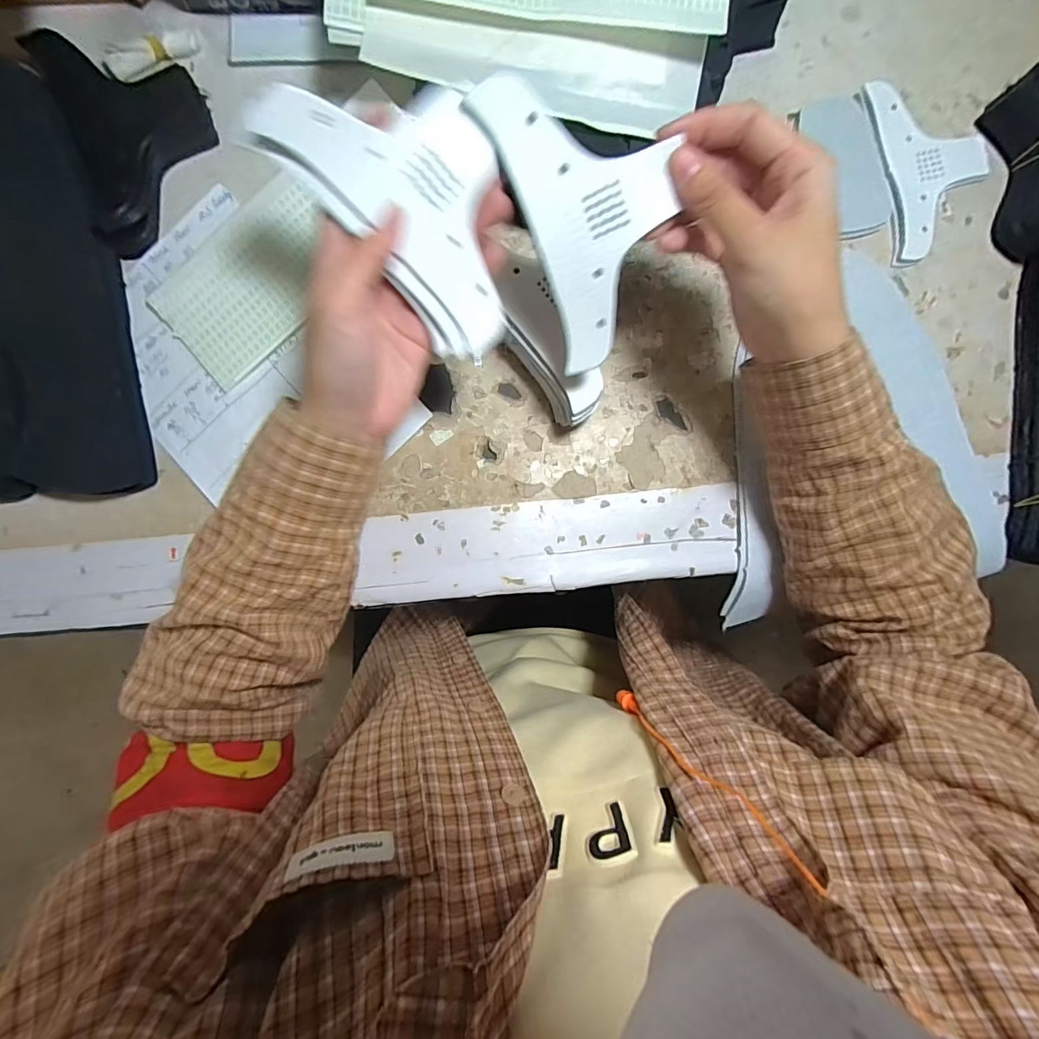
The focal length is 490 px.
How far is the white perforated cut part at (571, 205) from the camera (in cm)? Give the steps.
Edges: (491, 75), (601, 364)
Actual span ≈ 15.3 cm
Apparent span = sqrt((601 - 491)^2 + (364 - 75)^2) = 309 px
Distance from the camera = focal length * actual span / apparent span = 490 * 15.3 / 309 = 24.3 cm
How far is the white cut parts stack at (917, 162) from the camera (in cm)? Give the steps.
Edges: (879, 81), (915, 264)
Actual span ≈ 13.3 cm
Apparent span = sqrt((915 - 879)^2 + (264 - 81)^2) = 187 px
Distance from the camera = focal length * actual span / apparent span = 490 * 13.3 / 187 = 34.9 cm
